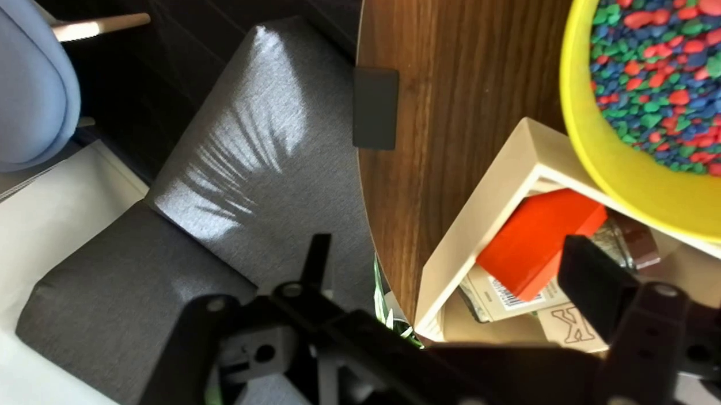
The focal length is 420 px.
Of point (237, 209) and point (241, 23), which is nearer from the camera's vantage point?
point (237, 209)

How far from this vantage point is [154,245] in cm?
121.0

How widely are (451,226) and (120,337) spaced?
1127 millimetres

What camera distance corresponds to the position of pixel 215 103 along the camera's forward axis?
3.429 feet

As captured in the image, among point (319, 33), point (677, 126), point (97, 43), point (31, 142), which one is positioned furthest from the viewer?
point (97, 43)

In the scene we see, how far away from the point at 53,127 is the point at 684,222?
145.3 cm

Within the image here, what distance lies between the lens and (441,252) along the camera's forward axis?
28.4 cm

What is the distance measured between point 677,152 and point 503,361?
17.3 cm

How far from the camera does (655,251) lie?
0.220m

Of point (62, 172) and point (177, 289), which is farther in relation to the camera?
point (62, 172)

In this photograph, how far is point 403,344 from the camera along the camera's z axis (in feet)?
0.285

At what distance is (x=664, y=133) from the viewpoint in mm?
196

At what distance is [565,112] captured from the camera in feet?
0.563

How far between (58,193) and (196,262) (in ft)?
2.159

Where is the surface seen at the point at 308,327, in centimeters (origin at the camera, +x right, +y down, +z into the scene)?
(-1.2, 2.9, 9.8)

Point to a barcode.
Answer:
[507, 296]

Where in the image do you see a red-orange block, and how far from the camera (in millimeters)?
[536,237], 206 millimeters

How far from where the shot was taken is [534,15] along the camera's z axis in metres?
0.215

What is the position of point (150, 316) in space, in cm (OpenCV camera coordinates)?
(-55.8, 30.3, 113.2)
